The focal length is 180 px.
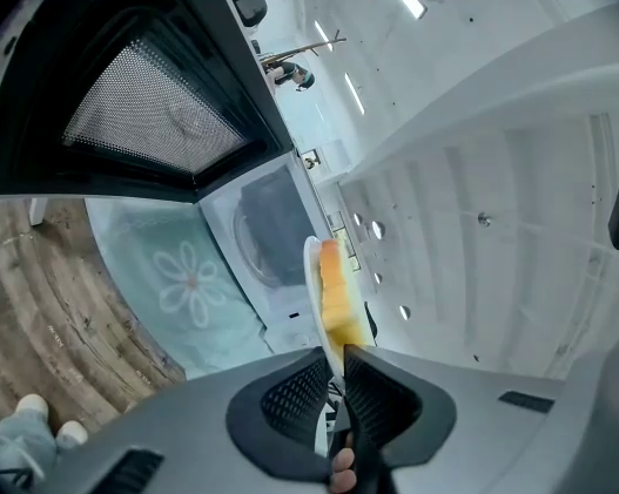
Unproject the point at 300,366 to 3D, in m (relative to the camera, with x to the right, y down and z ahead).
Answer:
(-0.006, 0.061, 0.079)

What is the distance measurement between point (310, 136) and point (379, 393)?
5629mm

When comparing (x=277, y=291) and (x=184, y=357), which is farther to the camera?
(x=277, y=291)

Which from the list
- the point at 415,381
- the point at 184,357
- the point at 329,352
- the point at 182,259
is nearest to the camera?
the point at 415,381

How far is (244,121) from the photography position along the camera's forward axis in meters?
0.189

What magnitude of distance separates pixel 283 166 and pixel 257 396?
1.182 feet

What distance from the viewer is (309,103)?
14.051 ft

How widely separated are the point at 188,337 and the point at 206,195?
0.261 m

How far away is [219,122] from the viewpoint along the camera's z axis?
0.590 ft

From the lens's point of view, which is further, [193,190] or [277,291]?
[277,291]

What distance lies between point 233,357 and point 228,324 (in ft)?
0.211

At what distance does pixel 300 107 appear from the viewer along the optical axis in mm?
4313

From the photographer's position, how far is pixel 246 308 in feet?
1.307

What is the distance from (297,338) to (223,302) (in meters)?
0.178

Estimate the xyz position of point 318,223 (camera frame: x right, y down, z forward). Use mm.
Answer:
(18, -46, 344)

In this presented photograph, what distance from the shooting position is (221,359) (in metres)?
0.261

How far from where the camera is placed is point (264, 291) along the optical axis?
0.423m

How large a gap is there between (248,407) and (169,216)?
34.9 cm

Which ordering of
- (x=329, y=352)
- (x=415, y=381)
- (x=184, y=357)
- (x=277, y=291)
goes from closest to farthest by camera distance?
1. (x=415, y=381)
2. (x=329, y=352)
3. (x=184, y=357)
4. (x=277, y=291)

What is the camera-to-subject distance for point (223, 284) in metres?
0.363

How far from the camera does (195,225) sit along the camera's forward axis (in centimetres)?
34.8

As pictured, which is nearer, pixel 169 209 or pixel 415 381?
pixel 415 381

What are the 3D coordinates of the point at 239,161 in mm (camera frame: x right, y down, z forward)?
(-117, -142, 278)
